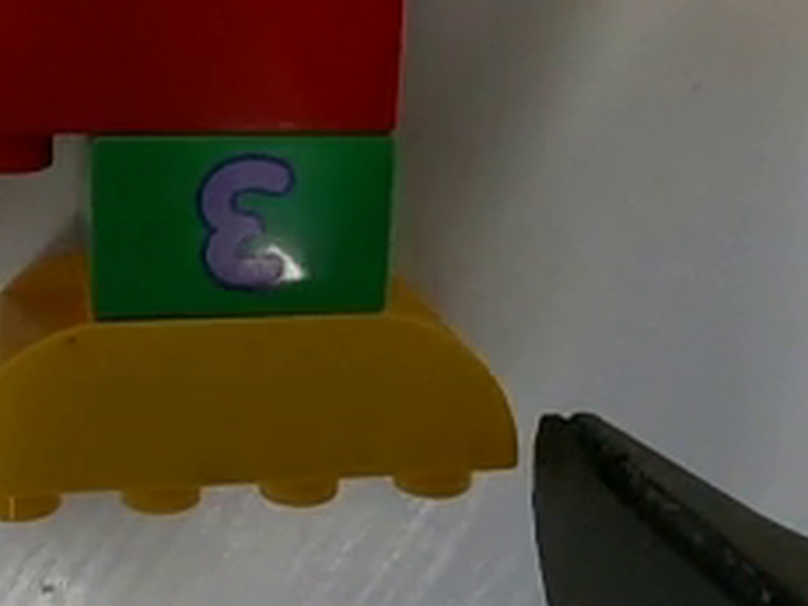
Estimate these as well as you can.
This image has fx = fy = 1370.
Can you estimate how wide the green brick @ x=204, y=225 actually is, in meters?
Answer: 0.019m
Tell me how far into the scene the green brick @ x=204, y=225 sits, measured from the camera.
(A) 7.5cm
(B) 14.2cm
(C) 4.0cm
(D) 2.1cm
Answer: B
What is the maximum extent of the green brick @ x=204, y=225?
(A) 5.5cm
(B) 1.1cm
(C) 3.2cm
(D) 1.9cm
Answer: C
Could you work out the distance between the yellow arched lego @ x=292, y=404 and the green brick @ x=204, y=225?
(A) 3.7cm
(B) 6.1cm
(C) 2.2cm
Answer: C
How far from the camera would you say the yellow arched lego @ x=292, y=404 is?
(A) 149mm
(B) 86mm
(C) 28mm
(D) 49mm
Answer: A
